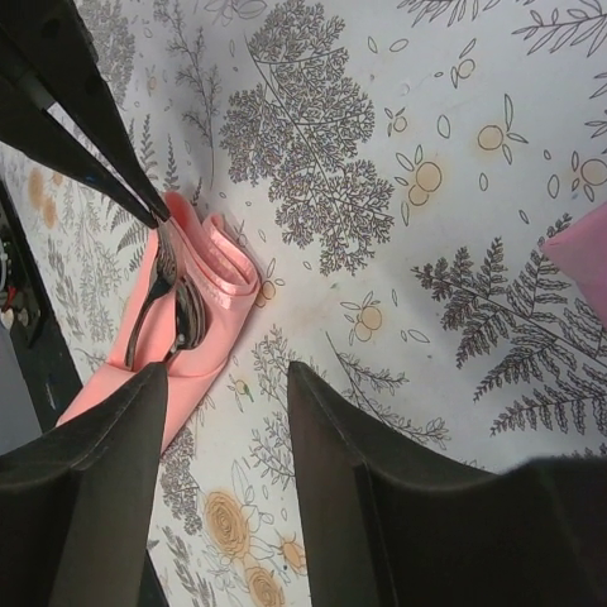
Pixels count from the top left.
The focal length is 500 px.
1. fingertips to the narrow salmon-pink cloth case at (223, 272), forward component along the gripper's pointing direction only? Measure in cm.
9.7 centimeters.
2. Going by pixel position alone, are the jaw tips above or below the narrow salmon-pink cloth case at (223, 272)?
Below.
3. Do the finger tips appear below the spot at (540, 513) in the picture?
No.
